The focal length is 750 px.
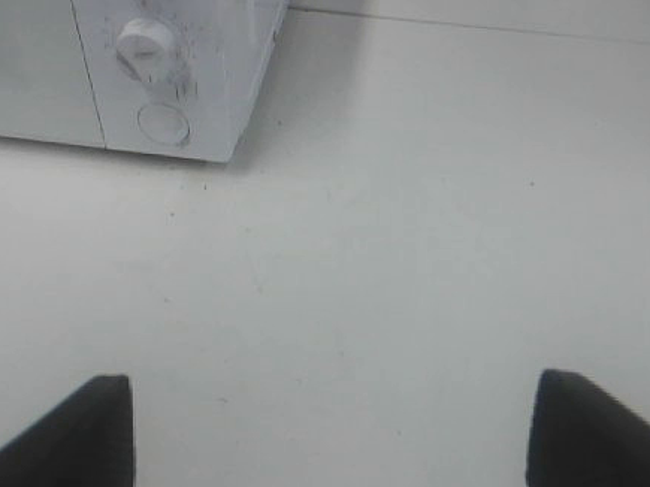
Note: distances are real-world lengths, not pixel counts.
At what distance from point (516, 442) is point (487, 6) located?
0.467m

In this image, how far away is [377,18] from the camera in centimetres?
71.0

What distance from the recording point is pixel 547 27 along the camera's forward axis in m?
0.708

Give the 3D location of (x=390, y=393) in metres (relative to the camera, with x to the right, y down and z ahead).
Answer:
(0.038, 0.088, 0.436)

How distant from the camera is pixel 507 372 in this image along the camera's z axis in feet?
1.464

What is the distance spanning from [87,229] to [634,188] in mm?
399

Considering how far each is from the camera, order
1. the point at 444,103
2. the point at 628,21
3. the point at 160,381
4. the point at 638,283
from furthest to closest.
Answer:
the point at 628,21
the point at 444,103
the point at 638,283
the point at 160,381

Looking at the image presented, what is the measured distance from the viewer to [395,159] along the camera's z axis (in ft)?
1.884

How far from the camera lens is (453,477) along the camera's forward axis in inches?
15.85

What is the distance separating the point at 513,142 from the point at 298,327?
9.76 inches

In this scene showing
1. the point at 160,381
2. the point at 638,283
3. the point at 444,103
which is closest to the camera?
the point at 160,381

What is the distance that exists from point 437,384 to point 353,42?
0.362m

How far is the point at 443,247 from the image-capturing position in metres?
0.514

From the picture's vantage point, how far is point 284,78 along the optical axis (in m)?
0.641

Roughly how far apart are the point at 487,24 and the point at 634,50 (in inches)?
5.30

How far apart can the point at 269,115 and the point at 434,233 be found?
17.7 cm

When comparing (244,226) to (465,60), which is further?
(465,60)

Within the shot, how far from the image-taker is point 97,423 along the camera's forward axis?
102mm

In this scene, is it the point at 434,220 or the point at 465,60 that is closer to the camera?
the point at 434,220

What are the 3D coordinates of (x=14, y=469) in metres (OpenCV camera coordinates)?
(-0.036, 0.026, 0.087)

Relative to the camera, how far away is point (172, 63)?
46.7 centimetres

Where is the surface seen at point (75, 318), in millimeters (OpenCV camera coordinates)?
(-155, 47, 466)

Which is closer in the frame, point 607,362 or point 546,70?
point 607,362
